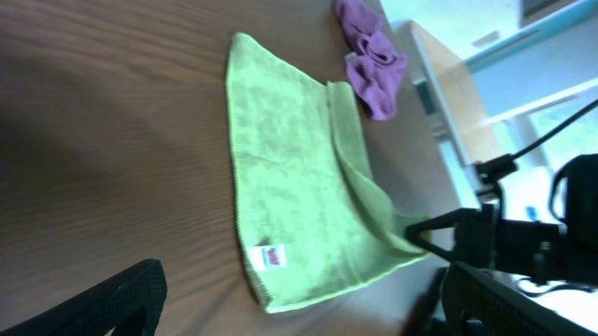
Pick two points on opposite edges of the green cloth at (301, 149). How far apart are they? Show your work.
Physical span ≈ 31.0 cm
Endpoints: (268, 52), (349, 290)
Apparent span = √((349 - 268)² + (290 - 52)²) = 251 px
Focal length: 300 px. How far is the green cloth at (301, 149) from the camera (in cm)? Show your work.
Distance = focal length × physical span / apparent span = 300 × 31.0 / 251 = 37.1 cm
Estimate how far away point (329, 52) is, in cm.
52.9
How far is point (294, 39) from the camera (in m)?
0.454
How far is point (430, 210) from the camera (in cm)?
66.5
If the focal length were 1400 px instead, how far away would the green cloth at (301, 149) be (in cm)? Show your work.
Distance = focal length × physical span / apparent span = 1400 × 31.0 / 251 = 172.9 cm
